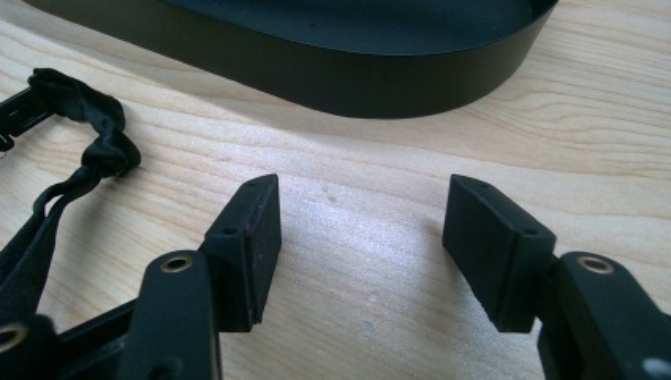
1. I want to know how far the strap near x=103, y=157 is from the camera.
A. 2.5 inches
B. 4.4 inches
C. 7.8 inches
D. 1.4 inches
B
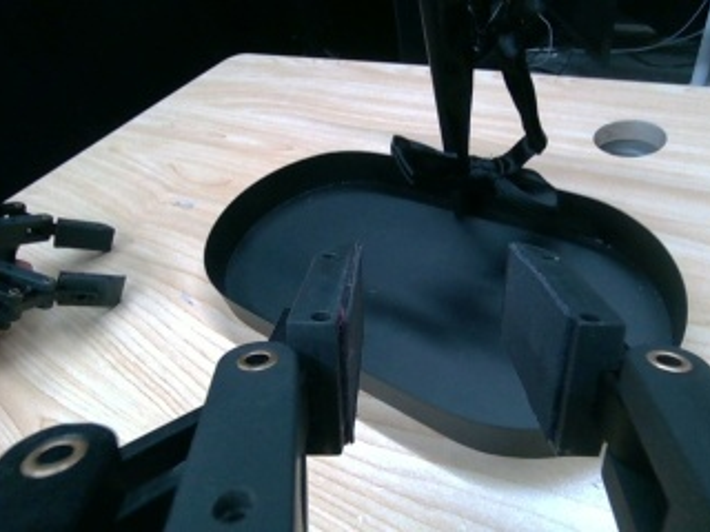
2. I want to know how far the spot at pixel x=278, y=351 is from the camera.
A. 2.9 inches
B. 4.4 inches
C. 1.2 inches
D. 1.9 inches
A
